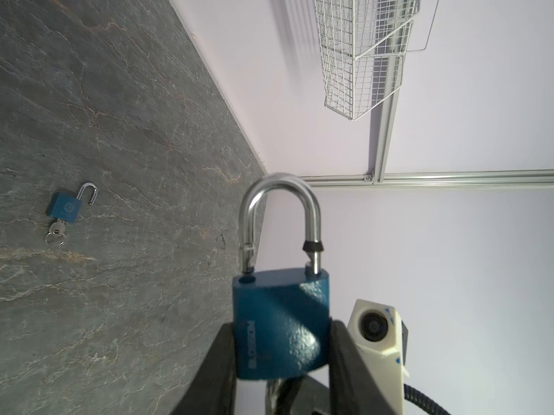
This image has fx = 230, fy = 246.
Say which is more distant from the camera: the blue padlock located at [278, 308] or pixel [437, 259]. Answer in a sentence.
Of the blue padlock located at [278, 308] and pixel [437, 259], the camera is farther from pixel [437, 259].
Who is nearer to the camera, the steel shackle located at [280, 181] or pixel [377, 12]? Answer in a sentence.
Comparing how far the steel shackle located at [280, 181] and pixel [377, 12] are from the camera, the nearer is the steel shackle located at [280, 181].
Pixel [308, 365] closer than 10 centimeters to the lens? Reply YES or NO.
YES
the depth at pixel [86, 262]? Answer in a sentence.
Looking through the camera, pixel [86, 262] is about 28.3 centimeters away.
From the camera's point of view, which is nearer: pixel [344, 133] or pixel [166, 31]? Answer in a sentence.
Of pixel [344, 133] and pixel [166, 31], the camera is closer to pixel [166, 31].
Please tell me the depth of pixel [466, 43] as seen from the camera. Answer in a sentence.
As far as I can tell, pixel [466, 43] is 42.1 centimeters from the camera.
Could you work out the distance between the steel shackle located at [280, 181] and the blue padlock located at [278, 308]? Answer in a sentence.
The estimated distance from the blue padlock located at [278, 308] to the steel shackle located at [280, 181] is 4.0 centimeters.
